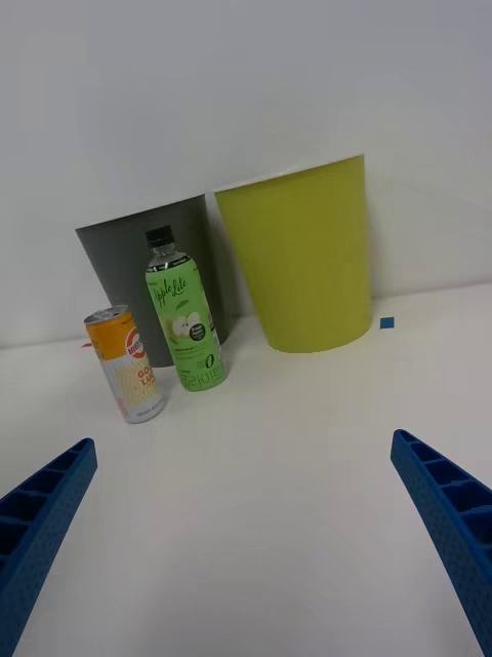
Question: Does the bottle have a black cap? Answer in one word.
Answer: Yes

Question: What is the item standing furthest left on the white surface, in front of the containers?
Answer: It is a slim drink can coloured orange and white.

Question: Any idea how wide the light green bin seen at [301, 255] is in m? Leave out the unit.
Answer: 0.172

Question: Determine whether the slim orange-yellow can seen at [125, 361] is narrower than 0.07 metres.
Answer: yes

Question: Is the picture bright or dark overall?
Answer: The picture is fairly bright, with soft light on the white surface and wall.

